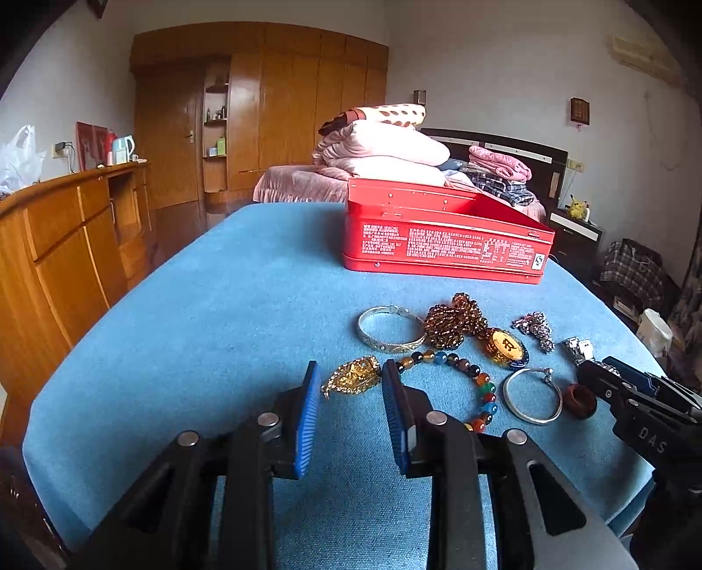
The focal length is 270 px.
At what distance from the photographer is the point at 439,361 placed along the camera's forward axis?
0.519ft

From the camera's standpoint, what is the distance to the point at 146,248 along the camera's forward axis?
4.135 feet

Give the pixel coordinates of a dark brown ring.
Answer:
(582, 401)

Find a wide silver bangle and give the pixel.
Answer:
[390, 329]

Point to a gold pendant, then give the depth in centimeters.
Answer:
(351, 378), 12.2 centimeters

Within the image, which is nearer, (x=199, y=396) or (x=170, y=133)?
(x=199, y=396)

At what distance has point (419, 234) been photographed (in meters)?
0.24

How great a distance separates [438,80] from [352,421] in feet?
12.39

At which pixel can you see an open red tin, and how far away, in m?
(442, 236), 0.245 m

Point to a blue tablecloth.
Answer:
[210,307]

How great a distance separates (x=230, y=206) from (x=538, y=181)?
3.41 metres

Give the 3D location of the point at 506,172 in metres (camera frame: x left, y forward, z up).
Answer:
(-1.044, 1.455, 0.856)

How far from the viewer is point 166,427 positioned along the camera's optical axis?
0.336 ft

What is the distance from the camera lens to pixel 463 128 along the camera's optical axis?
242.8cm

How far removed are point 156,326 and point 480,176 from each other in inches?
80.99

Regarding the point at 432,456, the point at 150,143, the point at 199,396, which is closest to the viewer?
the point at 432,456

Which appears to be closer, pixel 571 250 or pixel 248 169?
pixel 571 250

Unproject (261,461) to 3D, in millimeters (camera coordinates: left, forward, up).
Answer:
(21, 53, -39)

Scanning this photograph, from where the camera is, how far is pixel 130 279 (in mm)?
1076

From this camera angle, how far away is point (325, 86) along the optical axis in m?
2.79

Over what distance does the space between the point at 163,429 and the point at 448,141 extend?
3.42 metres

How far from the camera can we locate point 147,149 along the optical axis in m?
2.40
